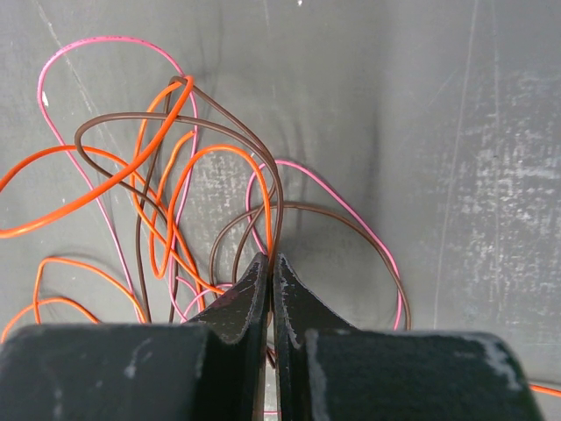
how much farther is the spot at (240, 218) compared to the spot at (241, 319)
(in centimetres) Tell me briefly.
Approximately 7.2 centimeters.
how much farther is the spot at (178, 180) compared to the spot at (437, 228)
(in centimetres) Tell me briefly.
Approximately 2.9 centimeters.
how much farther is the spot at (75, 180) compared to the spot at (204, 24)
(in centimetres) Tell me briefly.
Approximately 4.6 centimeters.
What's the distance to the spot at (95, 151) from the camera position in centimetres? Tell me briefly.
Around 15.9 centimeters.
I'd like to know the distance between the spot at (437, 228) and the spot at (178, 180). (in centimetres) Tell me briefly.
About 11.0 centimeters apart.
